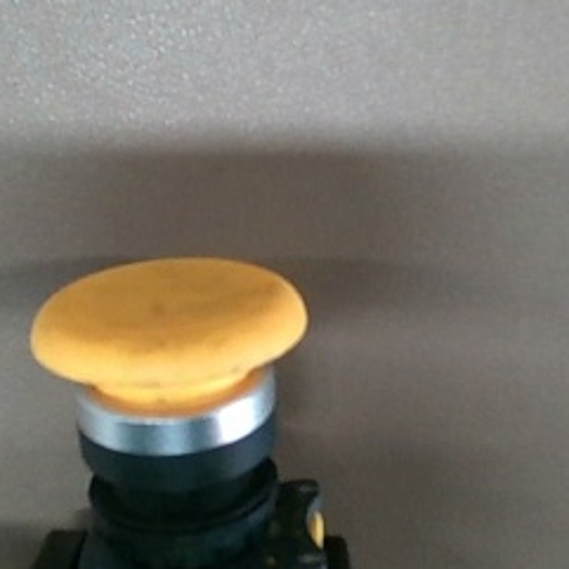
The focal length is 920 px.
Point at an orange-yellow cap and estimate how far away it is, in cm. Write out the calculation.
Location: (168, 336)
Edge pixels: (31, 336), (301, 336)
Span in the image = 301 - 31 = 270 px
True span ≈ 3.8 cm
Distance = focal length · true span / span in the image = 920 · 3.8 / 270 = 12.9 cm
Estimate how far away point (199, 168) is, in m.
0.153
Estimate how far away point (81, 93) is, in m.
0.151
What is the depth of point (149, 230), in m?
0.154
